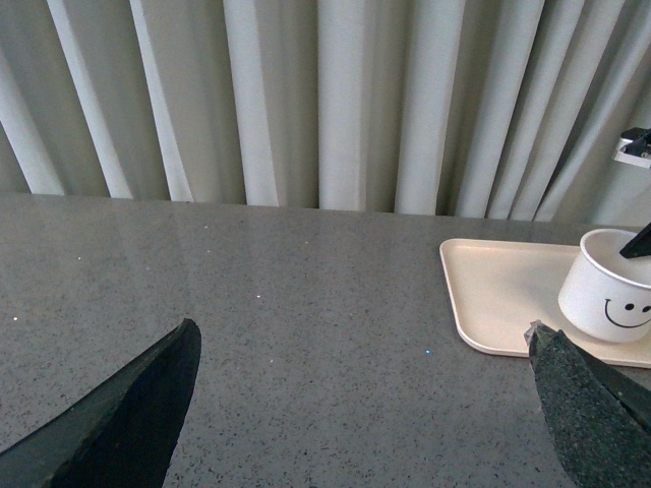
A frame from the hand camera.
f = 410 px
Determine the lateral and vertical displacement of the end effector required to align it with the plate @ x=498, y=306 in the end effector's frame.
Right: 0.200 m, down: 0.231 m.
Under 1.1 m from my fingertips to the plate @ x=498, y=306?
Yep.
